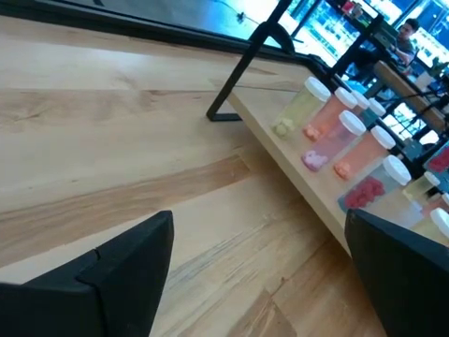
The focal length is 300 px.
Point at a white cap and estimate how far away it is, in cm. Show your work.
Location: (394, 167)
Edge pixels: (386, 158), (408, 181)
Size in the image = sqrt((408 - 386)^2 + (181 - 158)^2) = 32 px
Real size ≈ 2.5 cm
Distance from the camera = focal length * real size / size in the image = 300 * 2.5 / 32 = 23.4 cm
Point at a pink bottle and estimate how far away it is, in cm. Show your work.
Location: (348, 127)
Edge pixels: (307, 167), (356, 118)
Size in the image = sqrt((356 - 307)^2 + (167 - 118)^2) = 69 px
Real size ≈ 6.4 cm
Distance from the camera = focal length * real size / size in the image = 300 * 6.4 / 69 = 27.8 cm
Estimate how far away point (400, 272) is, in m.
0.077
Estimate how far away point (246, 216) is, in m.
0.272
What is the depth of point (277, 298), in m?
0.232
